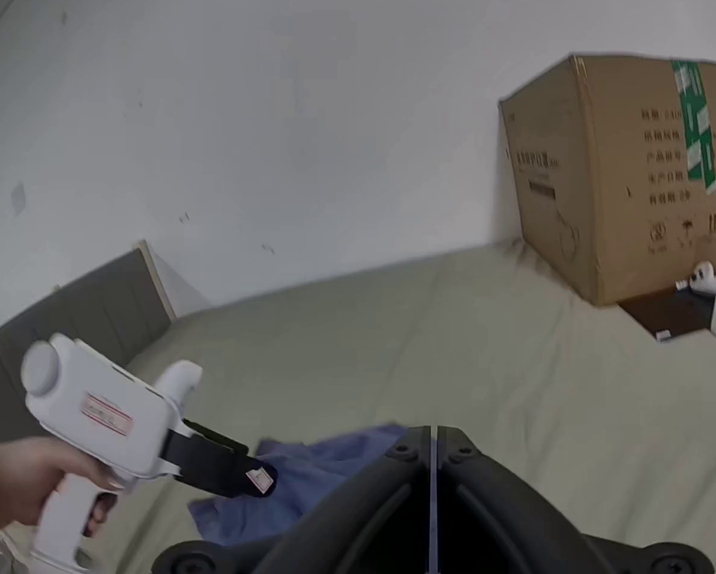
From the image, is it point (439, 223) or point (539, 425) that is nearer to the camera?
point (539, 425)

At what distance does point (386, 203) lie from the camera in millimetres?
1149

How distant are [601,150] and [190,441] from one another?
0.689 m

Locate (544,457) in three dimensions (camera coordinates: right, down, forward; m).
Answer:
(0.204, 0.198, 0.317)

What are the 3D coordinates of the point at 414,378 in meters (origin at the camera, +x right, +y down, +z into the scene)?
(0.090, 0.152, 0.543)

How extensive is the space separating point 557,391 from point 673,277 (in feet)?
1.354

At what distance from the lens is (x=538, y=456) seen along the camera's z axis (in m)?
0.321

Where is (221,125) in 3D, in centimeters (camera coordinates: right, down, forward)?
(-53.2, -58.3, 113.7)

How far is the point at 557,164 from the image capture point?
0.619 m

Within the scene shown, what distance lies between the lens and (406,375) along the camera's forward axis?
0.557m

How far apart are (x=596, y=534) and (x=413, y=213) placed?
1061mm

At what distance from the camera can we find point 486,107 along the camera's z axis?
0.972 m

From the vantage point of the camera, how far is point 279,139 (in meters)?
1.126

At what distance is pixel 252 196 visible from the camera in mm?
1217

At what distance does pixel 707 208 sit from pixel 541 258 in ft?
1.605

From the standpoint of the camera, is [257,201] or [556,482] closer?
[556,482]

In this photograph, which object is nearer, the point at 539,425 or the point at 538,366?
the point at 539,425

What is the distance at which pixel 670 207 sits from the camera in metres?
0.445

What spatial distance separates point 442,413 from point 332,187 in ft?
2.976

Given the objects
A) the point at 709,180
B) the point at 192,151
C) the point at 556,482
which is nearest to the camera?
the point at 556,482

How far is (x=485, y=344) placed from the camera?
567mm

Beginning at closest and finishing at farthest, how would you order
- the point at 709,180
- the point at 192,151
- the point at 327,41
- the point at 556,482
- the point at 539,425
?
the point at 556,482 < the point at 539,425 < the point at 709,180 < the point at 327,41 < the point at 192,151

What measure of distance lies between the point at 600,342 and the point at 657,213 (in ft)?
0.941
